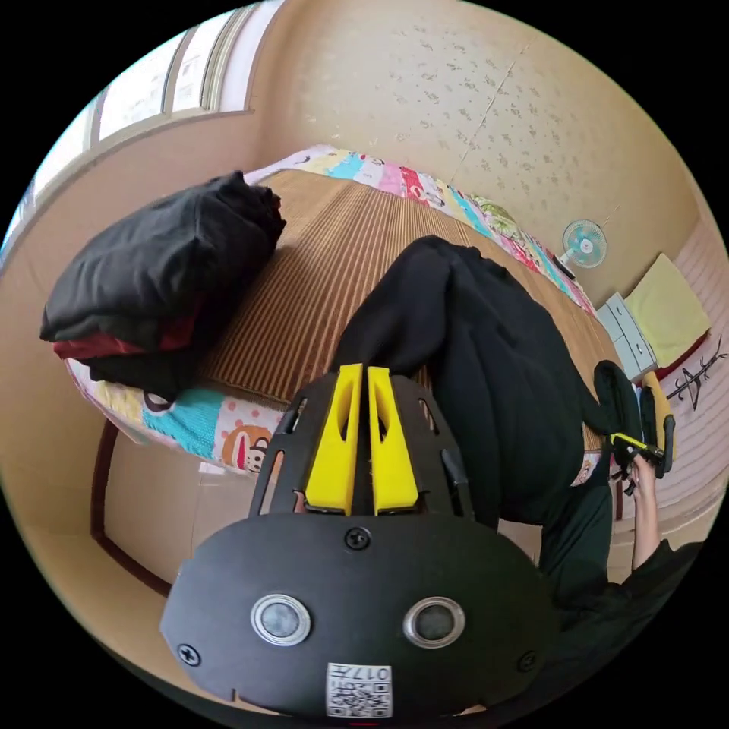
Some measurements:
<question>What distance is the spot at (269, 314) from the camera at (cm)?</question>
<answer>31.4</answer>
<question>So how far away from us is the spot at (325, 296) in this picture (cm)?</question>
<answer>35.8</answer>
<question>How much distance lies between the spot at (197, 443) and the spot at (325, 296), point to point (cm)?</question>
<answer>30.2</answer>
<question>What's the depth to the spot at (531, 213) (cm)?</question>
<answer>115.5</answer>
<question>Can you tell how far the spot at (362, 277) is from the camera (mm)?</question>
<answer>409</answer>
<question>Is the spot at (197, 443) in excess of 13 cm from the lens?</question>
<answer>yes</answer>
